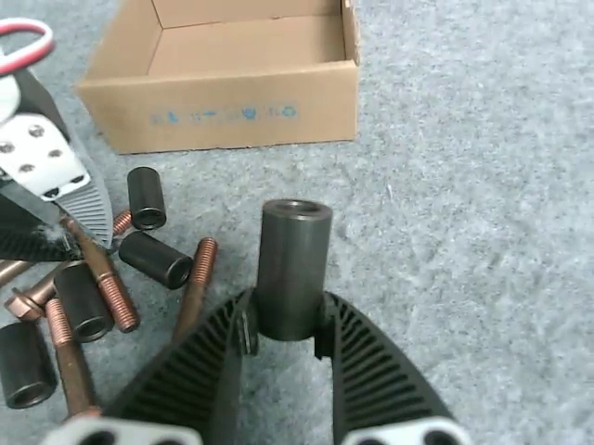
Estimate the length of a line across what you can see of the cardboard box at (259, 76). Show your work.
Actual size: about 14.8 cm
Endpoints: (85, 76), (357, 76)
Apparent size = 357 - 85 = 272 px
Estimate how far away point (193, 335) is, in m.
0.099
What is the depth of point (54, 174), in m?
0.168
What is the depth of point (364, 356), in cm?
9.6
